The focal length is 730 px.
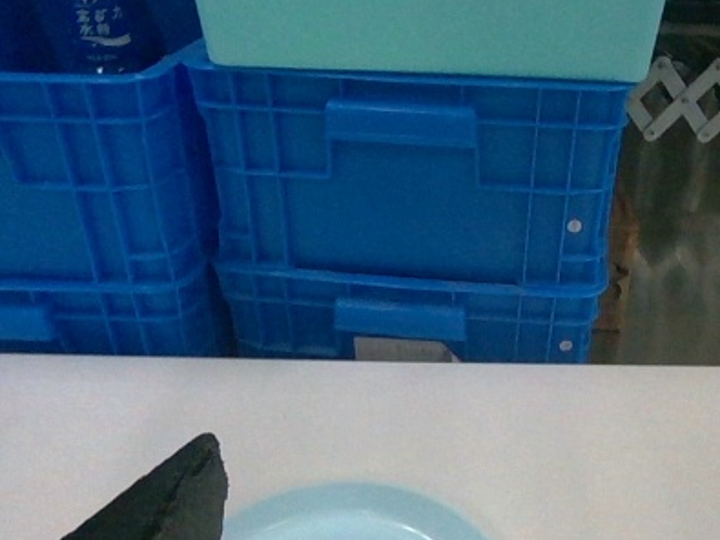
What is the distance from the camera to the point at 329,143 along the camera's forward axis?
52.9cm

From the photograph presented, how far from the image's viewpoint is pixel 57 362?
0.582 metres

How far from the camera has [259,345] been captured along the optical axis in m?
0.629

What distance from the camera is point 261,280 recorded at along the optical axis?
0.596 meters

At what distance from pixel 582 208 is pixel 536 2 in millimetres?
150

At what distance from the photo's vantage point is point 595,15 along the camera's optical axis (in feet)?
1.491

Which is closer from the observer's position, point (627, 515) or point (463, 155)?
point (627, 515)

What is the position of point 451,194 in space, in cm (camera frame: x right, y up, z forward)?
(6.7, 5.5, 53.6)

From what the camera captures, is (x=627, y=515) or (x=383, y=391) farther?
(x=383, y=391)

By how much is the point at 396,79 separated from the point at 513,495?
28.0 centimetres

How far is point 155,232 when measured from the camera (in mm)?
557

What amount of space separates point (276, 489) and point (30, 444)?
0.559 feet

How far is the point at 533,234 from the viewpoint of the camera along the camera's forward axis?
53.9 centimetres

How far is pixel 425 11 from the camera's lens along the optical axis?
47.2 cm

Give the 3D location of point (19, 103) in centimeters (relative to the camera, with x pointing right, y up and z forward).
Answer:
(-22.0, 10.8, 51.6)

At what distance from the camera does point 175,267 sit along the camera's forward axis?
1.868 ft

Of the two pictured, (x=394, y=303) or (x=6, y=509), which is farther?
(x=394, y=303)

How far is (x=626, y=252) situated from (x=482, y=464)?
564 millimetres

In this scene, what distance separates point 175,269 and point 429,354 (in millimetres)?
206

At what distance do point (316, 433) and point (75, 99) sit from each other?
0.883 ft

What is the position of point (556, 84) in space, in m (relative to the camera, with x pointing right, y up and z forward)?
(0.130, 0.122, 0.477)
